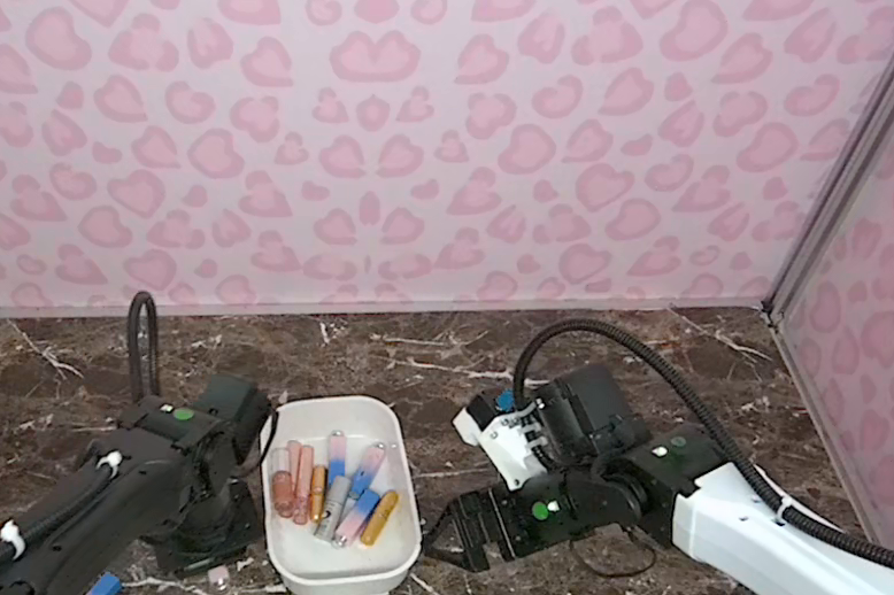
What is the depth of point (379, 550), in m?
0.989
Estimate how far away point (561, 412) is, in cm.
68.9
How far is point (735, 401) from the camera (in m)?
1.134
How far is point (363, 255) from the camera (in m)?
1.214
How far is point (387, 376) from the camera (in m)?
1.164
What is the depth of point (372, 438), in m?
1.072
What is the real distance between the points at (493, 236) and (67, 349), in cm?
61.4
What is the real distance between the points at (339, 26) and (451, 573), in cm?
62.8
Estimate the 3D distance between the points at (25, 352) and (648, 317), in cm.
88.1
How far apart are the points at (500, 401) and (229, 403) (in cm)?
24.3
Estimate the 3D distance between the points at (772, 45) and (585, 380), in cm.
58.0
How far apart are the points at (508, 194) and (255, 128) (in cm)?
34.3
